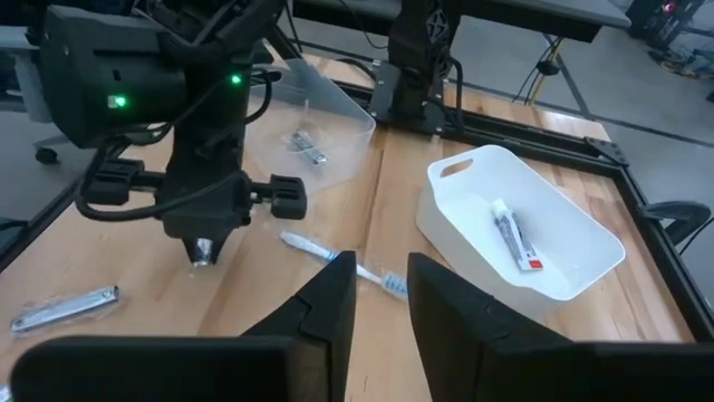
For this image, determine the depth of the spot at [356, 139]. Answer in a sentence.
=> The distance from the camera to the spot at [356, 139] is 17.3 inches.
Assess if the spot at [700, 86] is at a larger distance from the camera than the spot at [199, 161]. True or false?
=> True.
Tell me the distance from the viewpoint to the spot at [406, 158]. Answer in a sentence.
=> The estimated depth of the spot at [406, 158] from the camera is 21.6 inches.
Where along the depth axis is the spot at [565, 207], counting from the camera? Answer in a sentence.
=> The spot at [565, 207] has a depth from the camera of 16.4 inches.
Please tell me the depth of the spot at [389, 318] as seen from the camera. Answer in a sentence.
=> The spot at [389, 318] sits 14.4 inches from the camera.
